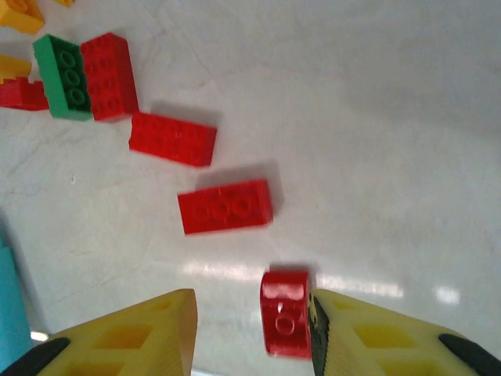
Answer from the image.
pre-approach gripper alignment for the bigger red lego at (105, 54) ... left by 113 mm, up by 61 mm
lateral move to align with the small red lego at (239, 205) ... left by 7 mm
offset from gripper axis to the green brick ... left by 155 mm, up by 60 mm
